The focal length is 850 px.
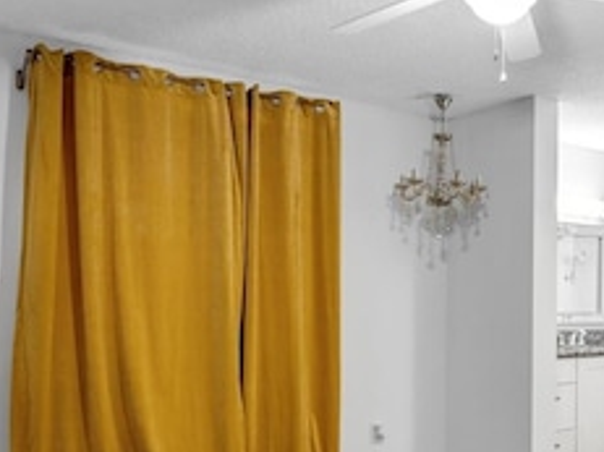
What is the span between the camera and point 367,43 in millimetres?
3786

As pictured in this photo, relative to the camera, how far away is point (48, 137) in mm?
3985

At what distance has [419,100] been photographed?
483 centimetres

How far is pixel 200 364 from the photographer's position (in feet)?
13.8

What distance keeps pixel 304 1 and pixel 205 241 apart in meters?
1.39

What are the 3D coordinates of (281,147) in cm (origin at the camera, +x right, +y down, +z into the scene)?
(-8, -39, 451)

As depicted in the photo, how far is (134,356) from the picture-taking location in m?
3.96

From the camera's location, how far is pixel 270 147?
4.50 m

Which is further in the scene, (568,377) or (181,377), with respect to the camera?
(568,377)

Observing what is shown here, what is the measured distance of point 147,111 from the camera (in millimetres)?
4166

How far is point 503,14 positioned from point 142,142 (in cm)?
213

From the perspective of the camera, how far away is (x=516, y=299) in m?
4.59

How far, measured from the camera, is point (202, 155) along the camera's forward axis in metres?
4.30

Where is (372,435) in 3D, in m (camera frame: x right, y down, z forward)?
(0.40, 1.19, 4.81)

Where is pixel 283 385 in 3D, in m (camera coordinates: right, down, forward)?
(-0.08, 0.81, 4.39)

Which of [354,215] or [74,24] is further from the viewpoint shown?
[354,215]

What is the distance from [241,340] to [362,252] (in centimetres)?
93

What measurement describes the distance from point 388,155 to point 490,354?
4.26 feet

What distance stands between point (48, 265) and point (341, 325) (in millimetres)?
1527

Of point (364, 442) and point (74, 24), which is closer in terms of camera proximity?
point (74, 24)

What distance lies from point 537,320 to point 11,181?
2.60 meters
